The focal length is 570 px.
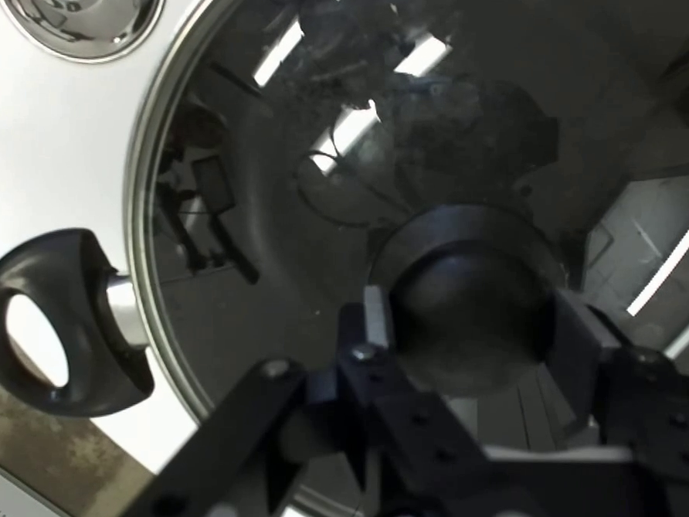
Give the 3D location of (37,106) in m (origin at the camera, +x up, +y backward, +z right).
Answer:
(0.086, -0.325, -0.172)

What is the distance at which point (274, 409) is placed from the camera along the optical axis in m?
0.10

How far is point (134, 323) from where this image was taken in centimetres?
24.1

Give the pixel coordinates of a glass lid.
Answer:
[283, 236]

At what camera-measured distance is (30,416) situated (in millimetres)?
1449

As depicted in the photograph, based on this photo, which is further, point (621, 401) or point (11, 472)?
point (11, 472)

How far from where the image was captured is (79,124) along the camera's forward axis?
0.33m

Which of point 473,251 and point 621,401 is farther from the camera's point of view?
point 473,251

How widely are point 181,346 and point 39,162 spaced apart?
182mm

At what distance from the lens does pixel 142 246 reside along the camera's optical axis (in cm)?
21.3

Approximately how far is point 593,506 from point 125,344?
207 mm

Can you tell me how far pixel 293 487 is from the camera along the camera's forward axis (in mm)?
118

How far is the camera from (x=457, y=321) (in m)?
0.15

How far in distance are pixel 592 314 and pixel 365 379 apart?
0.07 m

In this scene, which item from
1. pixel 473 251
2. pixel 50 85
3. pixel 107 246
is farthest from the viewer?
pixel 107 246

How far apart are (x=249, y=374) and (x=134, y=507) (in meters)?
0.04

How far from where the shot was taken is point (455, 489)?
0.08 meters

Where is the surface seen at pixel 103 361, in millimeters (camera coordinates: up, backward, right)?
(-43, -240, -101)
